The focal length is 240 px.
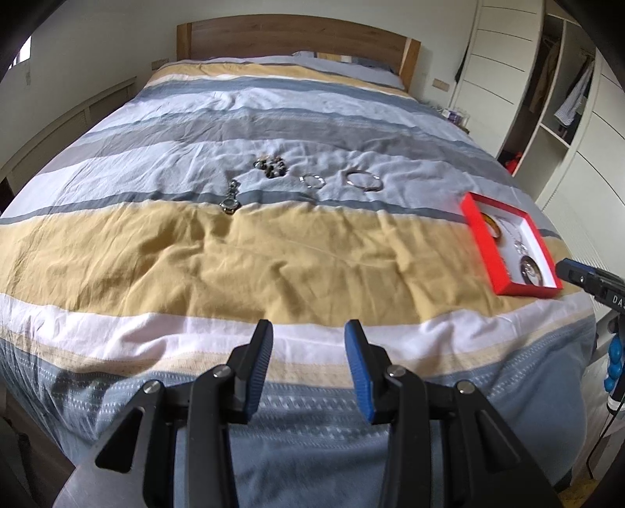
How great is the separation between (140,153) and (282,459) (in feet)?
1.826

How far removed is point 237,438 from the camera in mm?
137

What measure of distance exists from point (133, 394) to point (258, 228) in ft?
0.735

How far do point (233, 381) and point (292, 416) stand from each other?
109mm

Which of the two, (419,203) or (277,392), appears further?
(419,203)

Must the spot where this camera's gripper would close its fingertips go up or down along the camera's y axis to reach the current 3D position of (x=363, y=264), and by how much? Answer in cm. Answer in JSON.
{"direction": "up", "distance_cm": 3.3}

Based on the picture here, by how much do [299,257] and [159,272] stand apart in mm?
151

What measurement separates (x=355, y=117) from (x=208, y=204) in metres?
0.558

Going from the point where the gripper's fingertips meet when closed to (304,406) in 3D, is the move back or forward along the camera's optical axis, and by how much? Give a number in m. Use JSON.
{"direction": "forward", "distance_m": 0.027}

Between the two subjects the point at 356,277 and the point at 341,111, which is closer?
the point at 356,277

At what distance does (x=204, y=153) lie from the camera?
0.375m

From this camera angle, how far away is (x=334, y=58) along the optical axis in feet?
4.077

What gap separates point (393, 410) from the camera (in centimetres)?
6.2

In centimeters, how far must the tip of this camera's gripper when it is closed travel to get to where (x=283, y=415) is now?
8.3

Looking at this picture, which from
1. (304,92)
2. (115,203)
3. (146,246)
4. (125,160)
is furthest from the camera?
(304,92)

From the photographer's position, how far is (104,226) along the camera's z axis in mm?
246

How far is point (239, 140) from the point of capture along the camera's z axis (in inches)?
16.68

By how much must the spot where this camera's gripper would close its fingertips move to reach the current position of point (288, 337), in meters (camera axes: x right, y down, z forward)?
(-0.018, 0.030, 0.074)

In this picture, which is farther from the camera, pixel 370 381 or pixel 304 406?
pixel 304 406

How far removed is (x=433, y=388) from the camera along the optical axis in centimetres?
6.9

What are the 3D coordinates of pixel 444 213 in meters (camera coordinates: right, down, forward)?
(0.234, -0.086, 0.364)

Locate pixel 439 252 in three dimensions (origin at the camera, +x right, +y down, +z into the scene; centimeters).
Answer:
(18.1, -1.5, 30.1)

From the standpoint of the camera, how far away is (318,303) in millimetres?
227

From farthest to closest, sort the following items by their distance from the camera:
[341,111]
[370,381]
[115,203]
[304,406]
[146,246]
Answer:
[341,111] > [115,203] > [146,246] > [304,406] > [370,381]

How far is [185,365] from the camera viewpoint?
16.3cm

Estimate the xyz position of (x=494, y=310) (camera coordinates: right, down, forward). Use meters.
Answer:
(0.260, 0.066, 0.260)

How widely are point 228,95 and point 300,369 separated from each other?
0.910 metres
